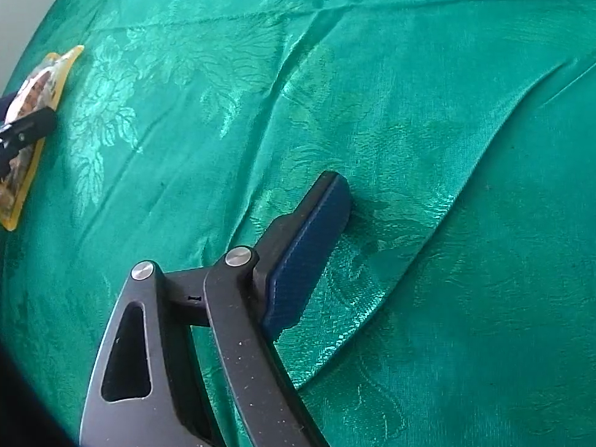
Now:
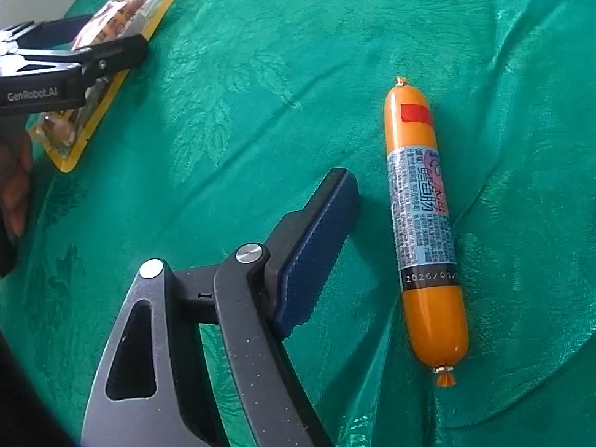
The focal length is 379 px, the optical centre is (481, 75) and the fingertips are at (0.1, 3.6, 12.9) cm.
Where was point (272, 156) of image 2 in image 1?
[125, 194]
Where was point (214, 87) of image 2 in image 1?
[94, 143]
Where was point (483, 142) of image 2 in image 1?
[255, 165]
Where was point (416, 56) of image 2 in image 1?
[216, 93]
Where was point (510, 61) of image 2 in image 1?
[285, 85]
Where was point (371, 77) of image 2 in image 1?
[185, 118]
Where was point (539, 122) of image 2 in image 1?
[298, 141]
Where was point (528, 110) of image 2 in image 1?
[290, 130]
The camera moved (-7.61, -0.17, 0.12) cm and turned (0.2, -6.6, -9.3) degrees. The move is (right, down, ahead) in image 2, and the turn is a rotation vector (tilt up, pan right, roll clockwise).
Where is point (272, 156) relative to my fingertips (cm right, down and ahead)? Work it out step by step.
Match in image 1: (125, 194)
Lens distortion: too large to triangulate
Depth ≈ 12.4 cm
Right of the camera ≈ -7.8 cm
Down from the camera ≈ 3.0 cm
Offset = (right, down, depth) − fingertips = (-7.8, 3.0, 12.4) − (0.1, 3.6, 12.9) = (-7.9, -0.6, -0.5) cm
Between the fingers? no
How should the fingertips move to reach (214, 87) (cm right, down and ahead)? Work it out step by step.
Match in image 1: (94, 143)
Lens distortion: too large to triangulate
Depth ≈ 14.4 cm
Right of the camera ≈ -12.4 cm
Down from the camera ≈ 0.5 cm
Offset = (right, down, depth) − fingertips = (-12.4, 0.5, 14.4) − (0.1, 3.6, 12.9) = (-12.5, -3.1, 1.5) cm
Between the fingers? no
